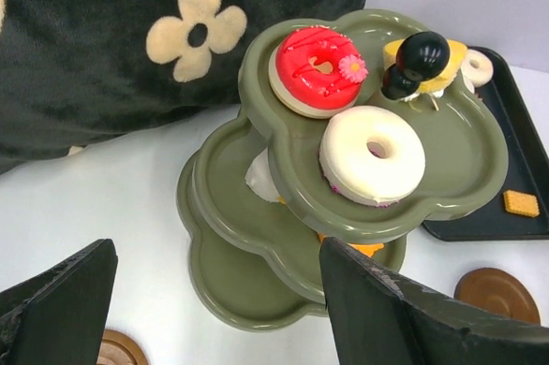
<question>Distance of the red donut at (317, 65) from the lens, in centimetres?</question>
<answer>29.4 cm or so.</answer>
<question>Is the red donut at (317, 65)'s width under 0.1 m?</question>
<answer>yes</answer>
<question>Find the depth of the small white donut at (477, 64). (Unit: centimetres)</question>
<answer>Looks like 65.3 cm.</answer>
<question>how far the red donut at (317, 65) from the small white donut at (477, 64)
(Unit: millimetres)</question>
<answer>Around 513 mm, point to point.</answer>
